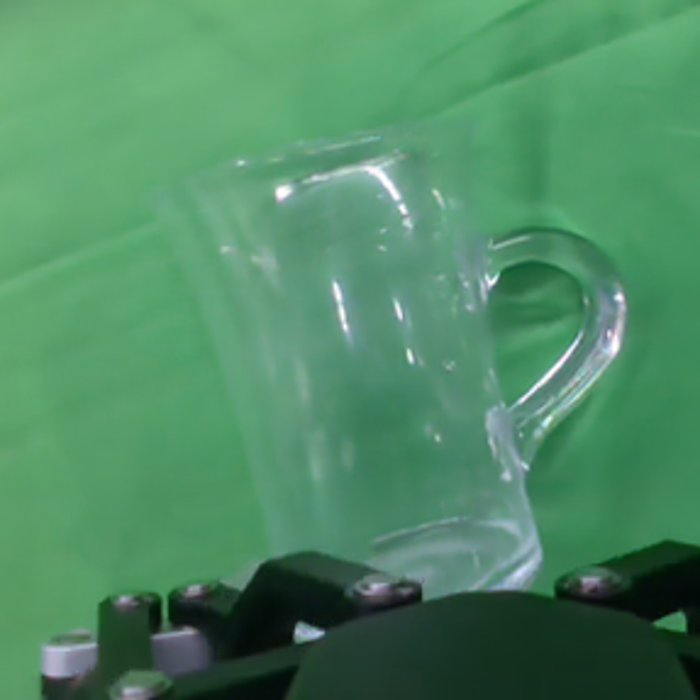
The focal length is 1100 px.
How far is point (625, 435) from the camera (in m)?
0.339
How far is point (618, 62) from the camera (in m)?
0.339
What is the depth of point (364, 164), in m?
0.347
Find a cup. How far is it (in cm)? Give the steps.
Position in the image: (345, 262)
Edge pixels: (239, 421), (623, 293)
Span in the image = sqrt((623 - 239)**2 + (421 - 293)**2) = 405 px
True span ~ 12.9 cm
Depth = focal length * true span / span in the image = 1100 * 12.9 / 405 = 35.0 cm
